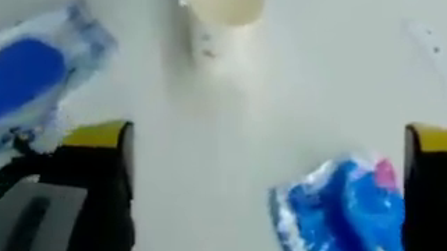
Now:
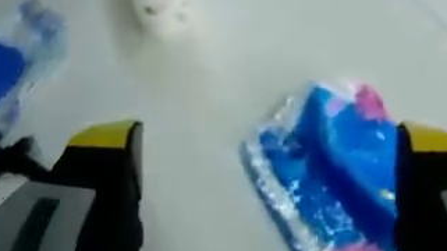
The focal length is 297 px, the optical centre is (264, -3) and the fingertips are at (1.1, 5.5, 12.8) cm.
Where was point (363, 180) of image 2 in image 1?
[370, 239]
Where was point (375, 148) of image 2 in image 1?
[384, 213]
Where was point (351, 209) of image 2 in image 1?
out of view
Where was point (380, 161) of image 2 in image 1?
[385, 225]
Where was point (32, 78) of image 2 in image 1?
[72, 86]
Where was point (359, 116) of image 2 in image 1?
[375, 184]
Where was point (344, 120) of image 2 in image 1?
[363, 187]
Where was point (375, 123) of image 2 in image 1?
[386, 192]
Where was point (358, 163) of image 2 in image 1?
[369, 226]
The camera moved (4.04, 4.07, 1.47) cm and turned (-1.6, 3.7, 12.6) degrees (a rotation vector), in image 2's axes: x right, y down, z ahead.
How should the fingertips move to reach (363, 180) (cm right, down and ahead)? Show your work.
Match in image 1: (370, 239)
Lens distortion: too large to triangulate
Depth by eye ≈ 14.0 cm
Right of the camera ≈ 5.7 cm
Down from the camera ≈ 10.5 cm
Offset = (right, down, depth) − fingertips = (5.7, 10.5, 14.0) − (1.1, 5.5, 12.8) = (4.6, 5.0, 1.2) cm
Would the fingertips close on that exact spot? no
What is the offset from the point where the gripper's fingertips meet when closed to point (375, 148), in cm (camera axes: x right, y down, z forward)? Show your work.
Match in image 1: (384, 213)
Lens distortion: too large to triangulate
Depth by eye ≈ 16.1 cm
Right of the camera ≈ 7.0 cm
Down from the camera ≈ 9.5 cm
Offset = (right, down, depth) − fingertips = (7.0, 9.5, 16.1) − (1.1, 5.5, 12.8) = (5.9, 4.0, 3.3) cm
Would the fingertips close on that exact spot? no
